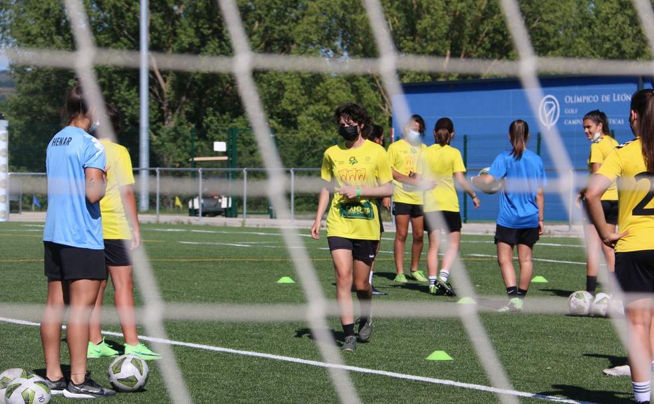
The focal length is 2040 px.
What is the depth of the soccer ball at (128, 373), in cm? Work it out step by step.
Endpoints: (108, 372), (148, 372)
True size ≈ 20.3 cm
Size in the image = 148 - 108 = 40 px
Distance = focal length · true size / size in the image = 2040 · 20.3 / 40 = 1035.3 cm
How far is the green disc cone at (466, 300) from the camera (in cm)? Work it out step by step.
Endpoints: (456, 301), (476, 302)
True size ≈ 16.8 cm
Size in the image = √((476 - 456)² + (302 - 301)²) = 20 px
Distance = focal length · true size / size in the image = 2040 · 16.8 / 20 = 1713.6 cm
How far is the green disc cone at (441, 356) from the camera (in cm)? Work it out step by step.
Endpoints: (425, 359), (453, 359)
True size ≈ 16.8 cm
Size in the image = 453 - 425 = 28 px
Distance = focal length · true size / size in the image = 2040 · 16.8 / 28 = 1224.0 cm
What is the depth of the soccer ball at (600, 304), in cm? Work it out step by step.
Endpoints: (602, 292), (597, 316)
True size ≈ 19.2 cm
Size in the image = √((602 - 597)² + (316 - 292)²) = 25 px
Distance = focal length · true size / size in the image = 2040 · 19.2 / 25 = 1566.7 cm
